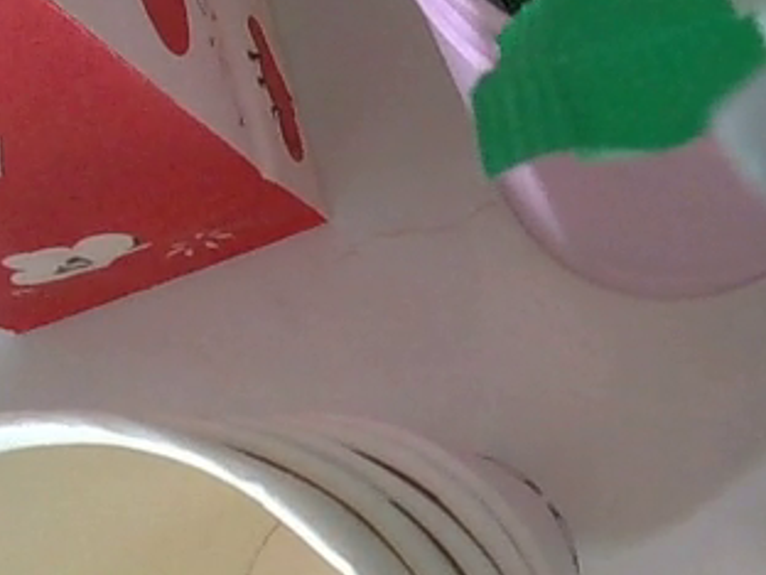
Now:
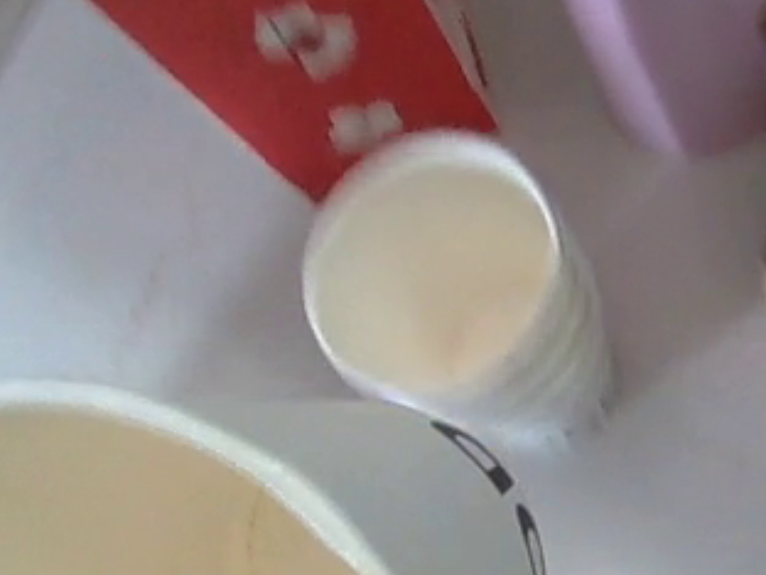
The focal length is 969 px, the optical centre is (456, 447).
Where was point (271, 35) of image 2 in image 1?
out of view
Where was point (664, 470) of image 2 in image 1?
out of view
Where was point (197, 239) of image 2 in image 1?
out of view
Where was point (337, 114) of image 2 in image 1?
[19, 260]
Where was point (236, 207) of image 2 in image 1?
out of view
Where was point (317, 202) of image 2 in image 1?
[18, 329]
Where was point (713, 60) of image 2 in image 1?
[753, 226]
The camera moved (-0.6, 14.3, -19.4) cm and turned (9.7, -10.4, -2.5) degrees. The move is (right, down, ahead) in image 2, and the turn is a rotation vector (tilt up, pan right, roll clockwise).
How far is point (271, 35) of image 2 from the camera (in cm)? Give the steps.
In image 1: out of view, so can't triangulate
Depth ≈ 38.1 cm
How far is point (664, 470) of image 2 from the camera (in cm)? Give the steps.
In image 1: out of view, so can't triangulate
Depth ≈ 43.2 cm
